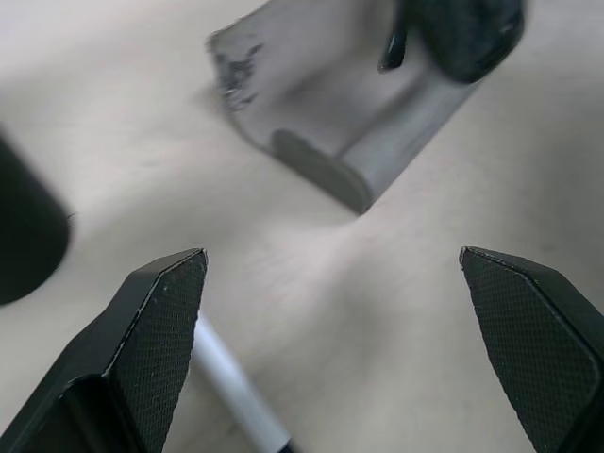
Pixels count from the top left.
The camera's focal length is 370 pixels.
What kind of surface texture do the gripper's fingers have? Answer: They have a fine, grid-like textured surface.
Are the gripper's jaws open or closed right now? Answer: Open
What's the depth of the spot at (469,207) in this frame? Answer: approximately 0.180 m
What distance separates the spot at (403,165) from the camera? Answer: approximately 0.179 m
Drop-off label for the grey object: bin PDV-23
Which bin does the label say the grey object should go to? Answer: The label says it should go to bin PDV-23.
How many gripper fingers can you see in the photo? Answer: There are two gripper fingers in view.
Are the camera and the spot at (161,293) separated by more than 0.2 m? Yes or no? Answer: no
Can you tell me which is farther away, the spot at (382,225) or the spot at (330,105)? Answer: the spot at (330,105)
